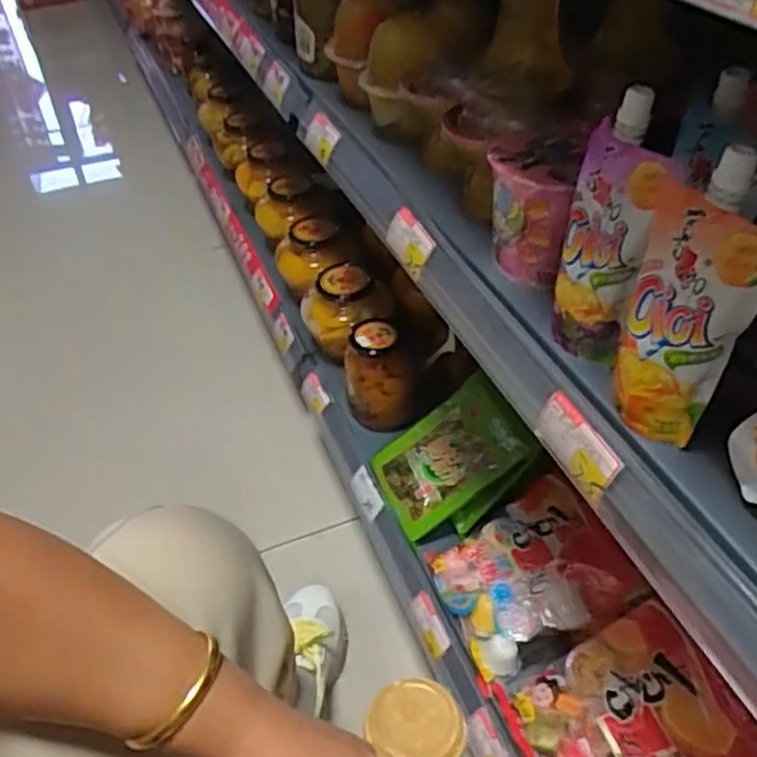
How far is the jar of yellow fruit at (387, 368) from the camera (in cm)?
95.4
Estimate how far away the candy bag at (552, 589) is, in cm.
76.6
